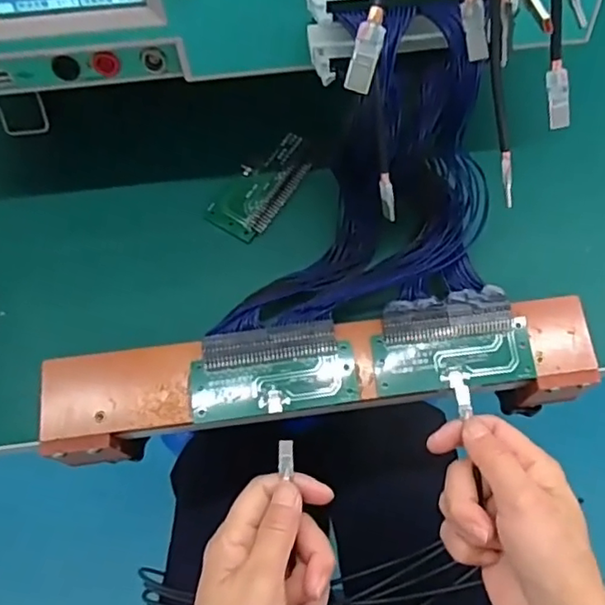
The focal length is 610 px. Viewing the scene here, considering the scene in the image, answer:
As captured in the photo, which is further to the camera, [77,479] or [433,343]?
[77,479]

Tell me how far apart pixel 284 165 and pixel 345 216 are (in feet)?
0.213

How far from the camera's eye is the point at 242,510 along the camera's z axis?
34.4 cm

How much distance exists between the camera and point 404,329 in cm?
37.3

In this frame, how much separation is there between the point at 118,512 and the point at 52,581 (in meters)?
0.200

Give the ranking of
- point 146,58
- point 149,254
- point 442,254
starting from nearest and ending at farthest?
point 146,58 → point 442,254 → point 149,254

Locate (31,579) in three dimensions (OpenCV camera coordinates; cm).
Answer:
(-62.0, 64.0, 144.3)

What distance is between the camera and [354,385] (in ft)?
1.212

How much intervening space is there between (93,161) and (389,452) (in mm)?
328

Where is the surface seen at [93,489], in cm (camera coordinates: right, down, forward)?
(-50.1, 45.1, 150.6)

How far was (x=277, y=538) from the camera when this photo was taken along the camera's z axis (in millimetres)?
324

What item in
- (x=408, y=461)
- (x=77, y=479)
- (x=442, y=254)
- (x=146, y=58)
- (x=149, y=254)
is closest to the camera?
(x=146, y=58)

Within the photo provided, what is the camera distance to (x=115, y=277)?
0.430m

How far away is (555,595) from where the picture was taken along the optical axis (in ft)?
0.952

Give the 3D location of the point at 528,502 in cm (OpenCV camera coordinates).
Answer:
(11.8, 10.4, 30.5)

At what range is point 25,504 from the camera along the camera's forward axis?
142.8 centimetres

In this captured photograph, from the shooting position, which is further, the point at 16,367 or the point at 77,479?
the point at 77,479

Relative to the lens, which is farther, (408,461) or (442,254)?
(408,461)

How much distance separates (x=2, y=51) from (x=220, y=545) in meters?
0.289

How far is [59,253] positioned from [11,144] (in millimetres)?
97

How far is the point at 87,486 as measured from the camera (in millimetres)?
1502

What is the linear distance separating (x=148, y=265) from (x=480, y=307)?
0.225 metres

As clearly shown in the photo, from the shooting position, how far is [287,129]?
440 mm
